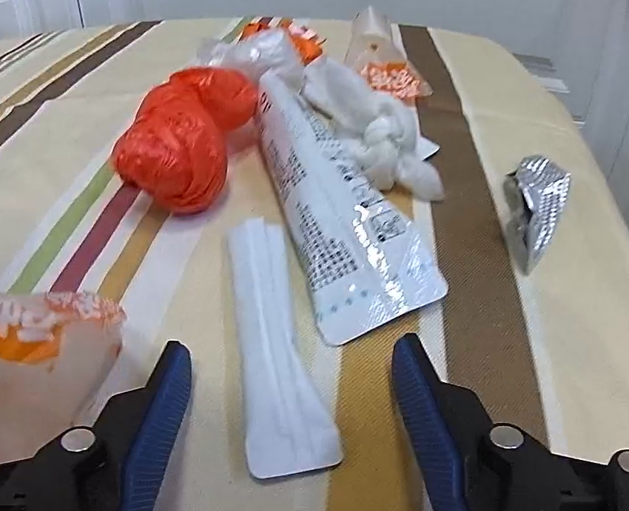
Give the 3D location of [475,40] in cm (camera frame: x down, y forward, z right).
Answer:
(-20.8, 39.0, 16.0)

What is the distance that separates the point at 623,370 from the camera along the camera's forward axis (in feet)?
0.41

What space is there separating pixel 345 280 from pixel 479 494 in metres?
0.09

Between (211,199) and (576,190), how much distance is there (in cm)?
17.5

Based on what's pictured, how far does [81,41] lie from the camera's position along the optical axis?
0.41 metres

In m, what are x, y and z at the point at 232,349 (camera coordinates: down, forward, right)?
(0.029, 0.135, -0.025)

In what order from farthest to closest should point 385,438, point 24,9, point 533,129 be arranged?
point 24,9, point 533,129, point 385,438

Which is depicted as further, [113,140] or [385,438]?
[113,140]

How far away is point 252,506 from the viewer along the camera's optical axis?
0.10m

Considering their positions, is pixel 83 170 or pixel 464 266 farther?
pixel 83 170

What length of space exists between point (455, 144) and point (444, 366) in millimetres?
138

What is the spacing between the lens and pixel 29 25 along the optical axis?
501 mm

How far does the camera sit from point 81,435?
0.245 ft

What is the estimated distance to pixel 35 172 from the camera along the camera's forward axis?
0.695 feet

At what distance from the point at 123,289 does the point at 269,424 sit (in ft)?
0.25

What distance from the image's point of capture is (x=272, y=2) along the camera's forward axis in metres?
0.52

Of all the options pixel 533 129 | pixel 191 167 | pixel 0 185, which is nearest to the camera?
pixel 191 167

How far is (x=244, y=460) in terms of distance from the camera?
110mm

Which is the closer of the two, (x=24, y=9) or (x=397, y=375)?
(x=397, y=375)

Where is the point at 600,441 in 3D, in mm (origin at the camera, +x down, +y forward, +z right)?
(56, 108, 86)

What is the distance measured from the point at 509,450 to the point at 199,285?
0.12 m

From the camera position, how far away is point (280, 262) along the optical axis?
0.16 meters

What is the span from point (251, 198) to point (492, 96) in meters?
0.19
